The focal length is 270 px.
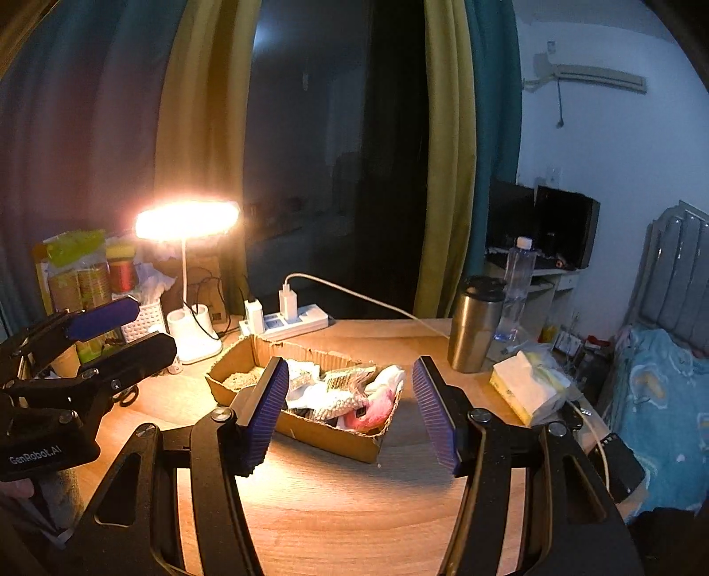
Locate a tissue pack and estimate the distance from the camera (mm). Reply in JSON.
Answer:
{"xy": [527, 386], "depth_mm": 335}

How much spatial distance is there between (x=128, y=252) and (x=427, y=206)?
3.030 feet

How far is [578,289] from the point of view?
1.471 metres

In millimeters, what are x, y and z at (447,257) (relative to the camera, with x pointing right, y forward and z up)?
(383, 1026, 126)

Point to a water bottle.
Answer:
(516, 288)

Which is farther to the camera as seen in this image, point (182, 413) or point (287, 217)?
point (287, 217)

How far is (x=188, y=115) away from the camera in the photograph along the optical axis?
456 mm

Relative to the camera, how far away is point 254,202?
756 millimetres

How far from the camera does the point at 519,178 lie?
4.958 ft

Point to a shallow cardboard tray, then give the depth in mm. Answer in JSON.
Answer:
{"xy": [328, 436], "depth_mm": 285}

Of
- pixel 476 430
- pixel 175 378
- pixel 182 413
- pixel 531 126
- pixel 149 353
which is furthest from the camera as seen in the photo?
pixel 531 126

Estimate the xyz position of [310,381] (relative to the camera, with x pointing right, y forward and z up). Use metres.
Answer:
(-0.059, 0.385, -0.136)

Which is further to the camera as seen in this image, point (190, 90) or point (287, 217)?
point (287, 217)

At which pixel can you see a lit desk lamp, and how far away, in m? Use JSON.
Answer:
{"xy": [185, 219], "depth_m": 0.312}

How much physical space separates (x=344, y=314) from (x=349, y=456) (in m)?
0.766

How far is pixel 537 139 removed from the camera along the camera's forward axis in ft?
4.844

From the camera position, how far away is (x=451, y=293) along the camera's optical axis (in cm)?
108.5

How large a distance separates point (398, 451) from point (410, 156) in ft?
3.360

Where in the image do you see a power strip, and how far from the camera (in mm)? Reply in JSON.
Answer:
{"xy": [287, 321], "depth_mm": 576}

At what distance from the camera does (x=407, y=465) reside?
0.955 ft

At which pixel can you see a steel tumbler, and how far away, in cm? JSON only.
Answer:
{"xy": [473, 325], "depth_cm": 41.6}

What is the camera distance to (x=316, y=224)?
921 mm

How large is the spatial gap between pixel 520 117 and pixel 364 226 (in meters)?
1.234
